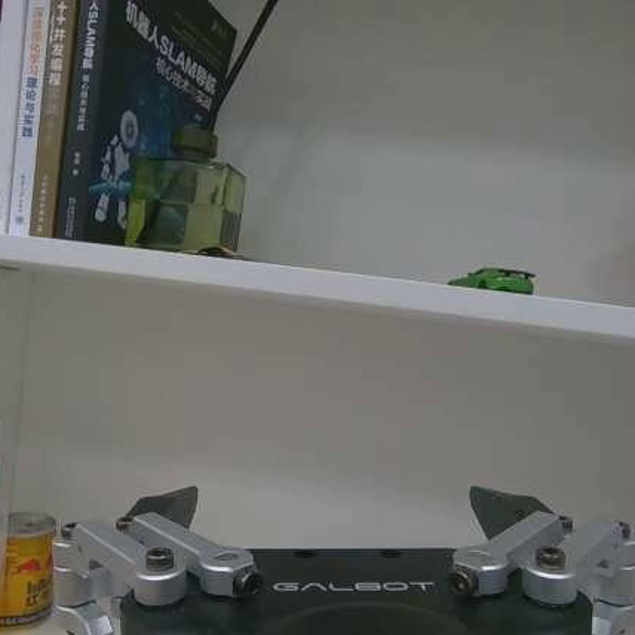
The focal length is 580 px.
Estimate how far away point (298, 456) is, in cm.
62.2
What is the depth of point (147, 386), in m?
0.642
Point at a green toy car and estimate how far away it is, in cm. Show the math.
Location: (491, 276)
Endpoints: (465, 276), (535, 283)
Span in the image = sqrt((535 - 465)^2 + (283 - 276)^2) = 70 px
Real span: about 5.1 cm
Distance = focal length * real span / span in the image = 580 * 5.1 / 70 = 42.3 cm
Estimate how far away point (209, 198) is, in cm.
49.3
